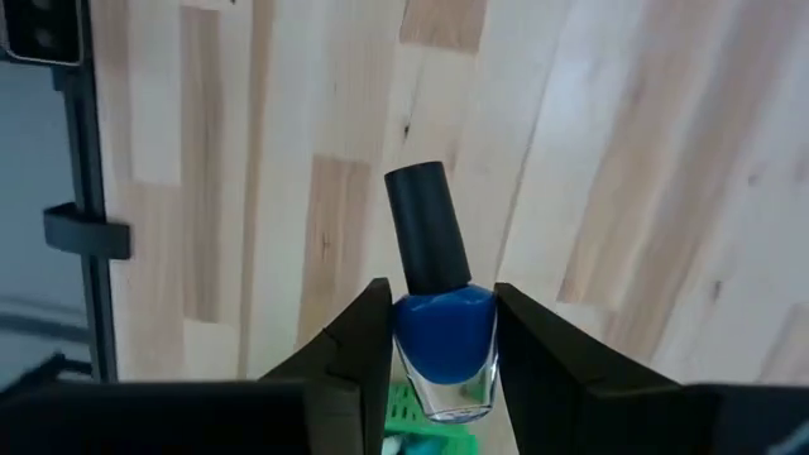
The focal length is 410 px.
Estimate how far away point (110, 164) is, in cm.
27.2
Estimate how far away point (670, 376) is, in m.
0.299
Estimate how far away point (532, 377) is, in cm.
7.5
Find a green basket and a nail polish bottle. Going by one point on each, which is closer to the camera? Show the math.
Green basket: pixel (406, 421), depth ≈ 27.3 cm
Nail polish bottle: pixel (445, 324), depth ≈ 8.7 cm
Depths: 8.7 < 27.3
Closer: nail polish bottle
